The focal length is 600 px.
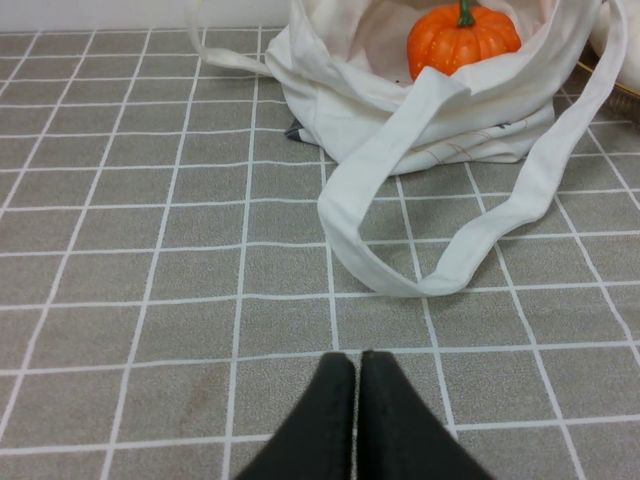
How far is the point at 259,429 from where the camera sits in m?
0.254

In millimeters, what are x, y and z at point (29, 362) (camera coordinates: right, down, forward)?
(-132, 56, 281)

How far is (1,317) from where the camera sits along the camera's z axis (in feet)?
0.983

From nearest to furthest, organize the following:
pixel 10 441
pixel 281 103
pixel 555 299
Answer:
pixel 10 441
pixel 555 299
pixel 281 103

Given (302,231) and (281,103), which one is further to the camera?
(281,103)

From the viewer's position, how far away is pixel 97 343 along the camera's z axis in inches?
11.33

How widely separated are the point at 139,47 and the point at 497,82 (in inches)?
11.80

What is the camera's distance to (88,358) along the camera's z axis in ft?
0.924

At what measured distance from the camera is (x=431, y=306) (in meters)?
0.302

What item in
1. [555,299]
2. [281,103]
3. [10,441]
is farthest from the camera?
[281,103]

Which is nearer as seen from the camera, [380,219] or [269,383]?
[269,383]

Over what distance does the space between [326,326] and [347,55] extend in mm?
216

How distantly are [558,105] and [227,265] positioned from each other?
27.8 centimetres

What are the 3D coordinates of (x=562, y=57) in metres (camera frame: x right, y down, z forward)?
(0.157, -0.119, 0.387)

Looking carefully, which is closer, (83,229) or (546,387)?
(546,387)

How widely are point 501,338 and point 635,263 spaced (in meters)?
0.099

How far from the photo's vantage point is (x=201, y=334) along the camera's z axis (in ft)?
0.955

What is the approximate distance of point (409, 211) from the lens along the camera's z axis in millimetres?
356

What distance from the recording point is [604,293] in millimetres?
308

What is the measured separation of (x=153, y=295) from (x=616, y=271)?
24.4cm

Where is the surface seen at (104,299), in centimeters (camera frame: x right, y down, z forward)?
(-10.8, 3.0, 30.7)

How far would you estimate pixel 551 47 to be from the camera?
1.221ft

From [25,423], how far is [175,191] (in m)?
0.158
